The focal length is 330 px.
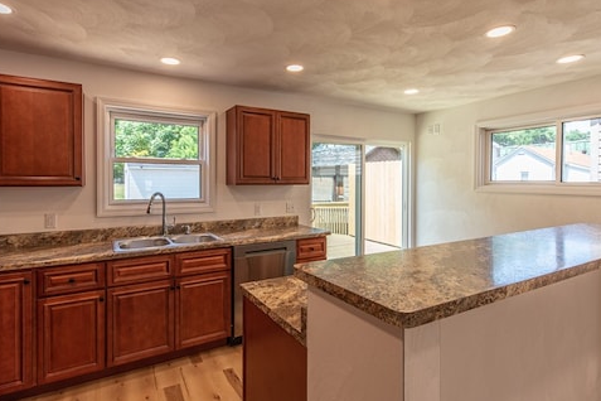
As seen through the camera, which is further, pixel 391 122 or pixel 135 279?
pixel 391 122

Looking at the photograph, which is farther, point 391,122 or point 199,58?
point 391,122

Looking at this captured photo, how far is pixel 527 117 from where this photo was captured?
367 cm

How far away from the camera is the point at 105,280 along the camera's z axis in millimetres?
2331

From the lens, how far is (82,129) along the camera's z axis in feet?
8.17

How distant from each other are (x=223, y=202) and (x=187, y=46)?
5.24 feet

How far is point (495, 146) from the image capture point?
13.7 feet

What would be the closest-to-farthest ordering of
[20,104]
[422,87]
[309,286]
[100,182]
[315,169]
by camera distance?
[309,286], [20,104], [100,182], [422,87], [315,169]

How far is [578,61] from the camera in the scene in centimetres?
278

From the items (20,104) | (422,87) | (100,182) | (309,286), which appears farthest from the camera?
(422,87)

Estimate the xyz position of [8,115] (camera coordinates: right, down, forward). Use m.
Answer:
(-2.11, -0.62, 2.20)

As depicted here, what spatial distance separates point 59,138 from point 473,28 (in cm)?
305

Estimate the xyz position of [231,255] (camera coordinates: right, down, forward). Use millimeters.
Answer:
(-614, 469, 2857)

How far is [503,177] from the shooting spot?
412 centimetres

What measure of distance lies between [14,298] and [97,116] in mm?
1526

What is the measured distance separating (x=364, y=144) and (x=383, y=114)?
544mm

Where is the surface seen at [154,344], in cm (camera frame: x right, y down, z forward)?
(-114, 111, 255)

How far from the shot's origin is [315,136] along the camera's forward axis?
4.10 metres

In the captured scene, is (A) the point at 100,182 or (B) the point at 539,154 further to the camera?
(B) the point at 539,154

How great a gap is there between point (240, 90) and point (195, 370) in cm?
266

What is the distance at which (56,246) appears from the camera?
100 inches

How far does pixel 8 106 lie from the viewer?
220 cm

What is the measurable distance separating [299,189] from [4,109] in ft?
9.17
